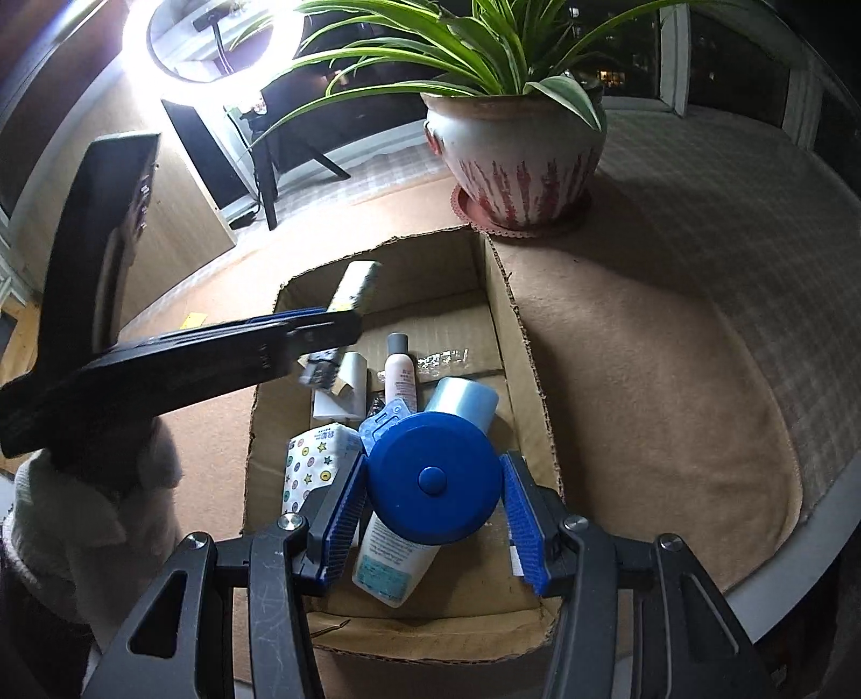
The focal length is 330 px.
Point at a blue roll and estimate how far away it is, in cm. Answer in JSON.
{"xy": [465, 401], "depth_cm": 19.5}
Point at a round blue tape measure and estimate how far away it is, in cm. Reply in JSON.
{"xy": [433, 481], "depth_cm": 10.5}
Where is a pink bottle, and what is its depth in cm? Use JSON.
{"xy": [400, 370], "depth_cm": 22.5}
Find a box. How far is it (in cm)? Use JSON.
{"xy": [506, 300], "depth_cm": 19.3}
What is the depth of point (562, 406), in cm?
21.2
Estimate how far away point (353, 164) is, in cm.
47.1
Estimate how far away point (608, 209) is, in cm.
29.0
